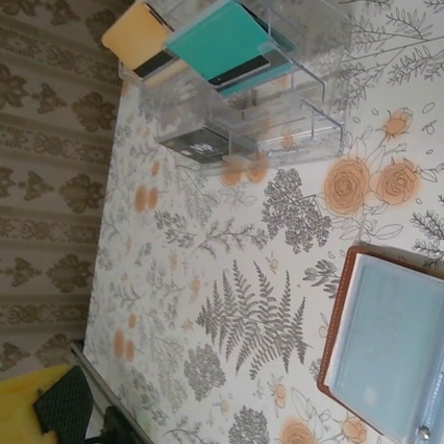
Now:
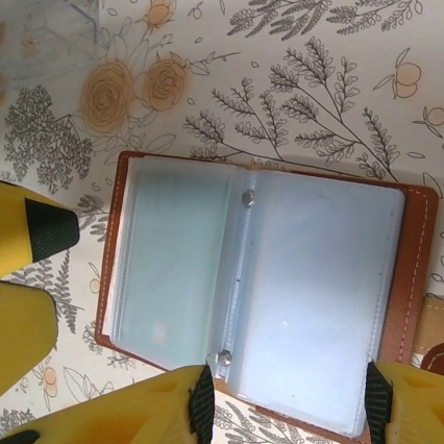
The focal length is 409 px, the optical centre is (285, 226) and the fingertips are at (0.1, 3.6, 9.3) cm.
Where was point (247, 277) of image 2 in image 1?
out of view
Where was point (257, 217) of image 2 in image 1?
out of view
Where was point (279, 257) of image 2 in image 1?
out of view
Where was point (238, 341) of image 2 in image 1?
[437, 423]
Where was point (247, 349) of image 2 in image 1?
out of view
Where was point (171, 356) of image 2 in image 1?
[379, 417]
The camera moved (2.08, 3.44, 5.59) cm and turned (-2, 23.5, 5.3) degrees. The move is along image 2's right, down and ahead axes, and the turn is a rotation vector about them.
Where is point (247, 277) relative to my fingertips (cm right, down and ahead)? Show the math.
Same point in image 1: out of view, so can't triangulate
Estimated depth ≈ 17.2 cm
Right of the camera = (x − centre x) × depth ÷ focal length = (247 − 285) × 17.2 ÷ 409 = -1.6 cm
Down from the camera = (y − centre y) × depth ÷ focal length = (277 − 226) × 17.2 ÷ 409 = 2.1 cm
From the fingertips = (right, down, depth) − fingertips = (-1.6, 2.1, 17.2) − (0.1, 3.6, 9.3) = (-1.7, -1.5, 7.9) cm
Between the fingers? no
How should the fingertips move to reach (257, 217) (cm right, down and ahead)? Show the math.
Same point in image 1: out of view, so can't triangulate
Estimated depth ≈ 17.1 cm
Right of the camera = (x − centre x) × depth ÷ focal length = (257 − 285) × 17.1 ÷ 409 = -1.2 cm
Down from the camera = (y − centre y) × depth ÷ focal length = (217 − 226) × 17.1 ÷ 409 = -0.4 cm
From the fingertips = (right, down, depth) − fingertips = (-1.2, -0.4, 17.1) − (0.1, 3.6, 9.3) = (-1.3, -4.0, 7.8) cm
Between the fingers? no
